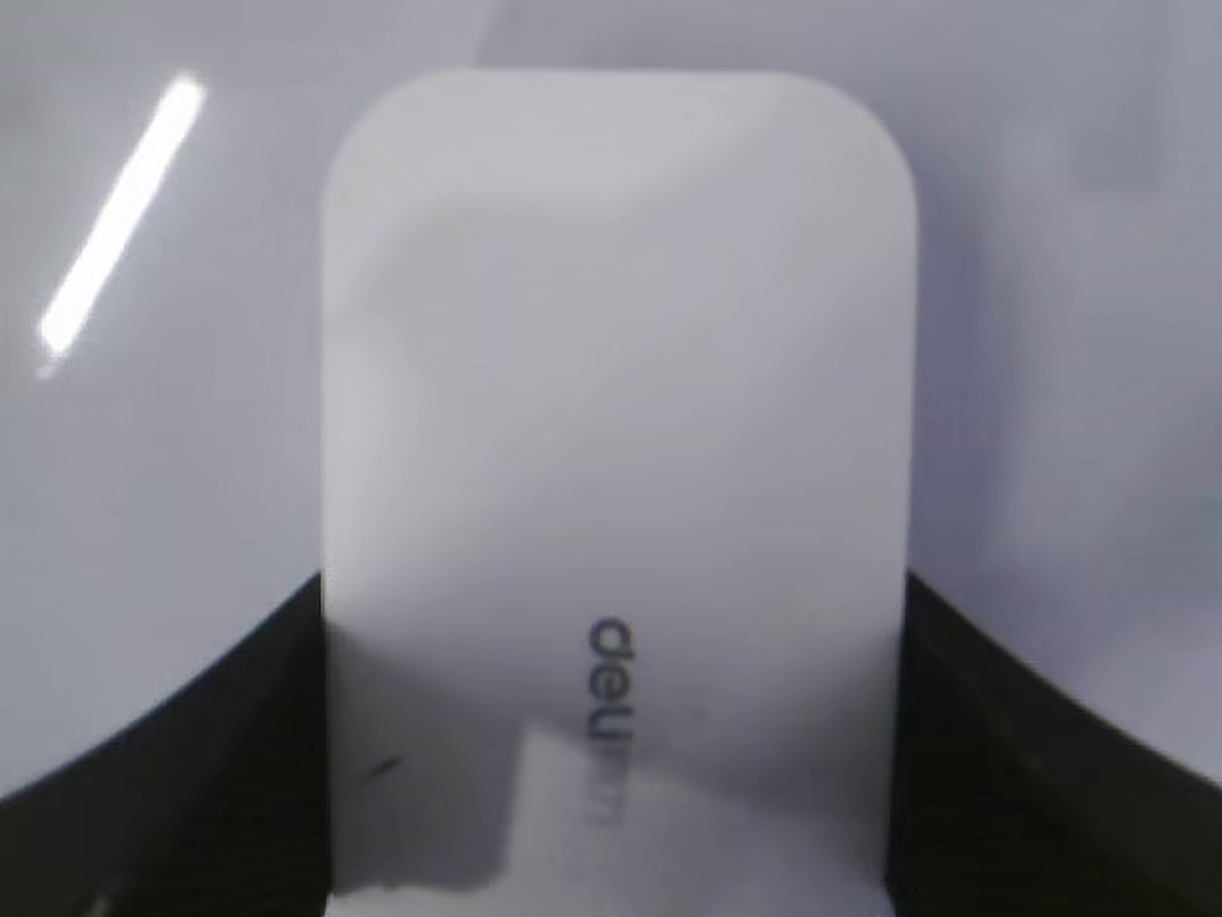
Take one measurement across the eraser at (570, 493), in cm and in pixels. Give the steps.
Actual size ≈ 5.9 cm
Opposite edges: (323, 493), (907, 493)
Size in pixels = 907 - 323 = 584 px
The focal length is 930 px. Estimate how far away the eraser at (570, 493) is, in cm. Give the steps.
Depth = focal length × actual size / size in pixels = 930 × 5.9 / 584 = 9.4 cm
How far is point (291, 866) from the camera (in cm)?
8.7
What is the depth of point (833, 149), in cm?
9.4
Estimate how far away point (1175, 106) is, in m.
0.124
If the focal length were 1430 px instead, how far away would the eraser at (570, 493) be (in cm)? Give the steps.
Depth = focal length × actual size / size in pixels = 1430 × 5.9 / 584 = 14.4 cm
